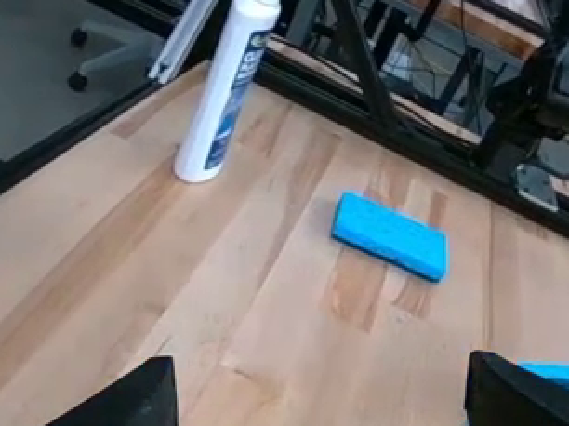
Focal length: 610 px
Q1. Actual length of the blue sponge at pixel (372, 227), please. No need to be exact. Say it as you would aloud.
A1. four inches

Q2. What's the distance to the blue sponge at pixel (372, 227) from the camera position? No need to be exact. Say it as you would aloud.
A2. twenty-one inches

